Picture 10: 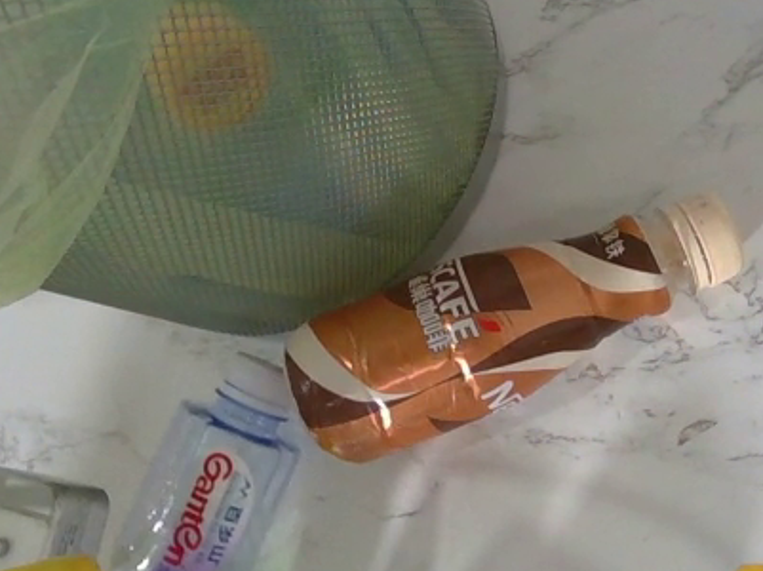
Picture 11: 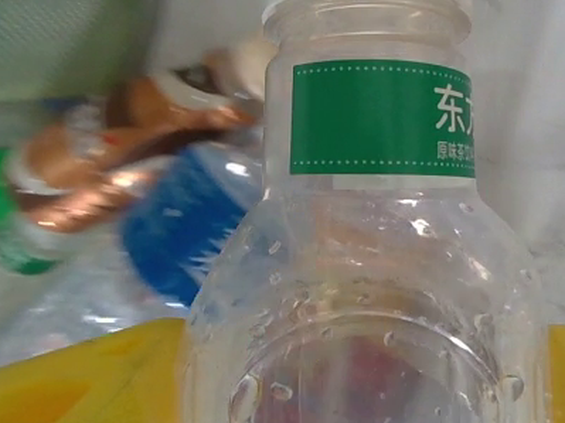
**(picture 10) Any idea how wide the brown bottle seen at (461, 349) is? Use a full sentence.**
The brown bottle seen at (461, 349) measures 5.0 centimetres across.

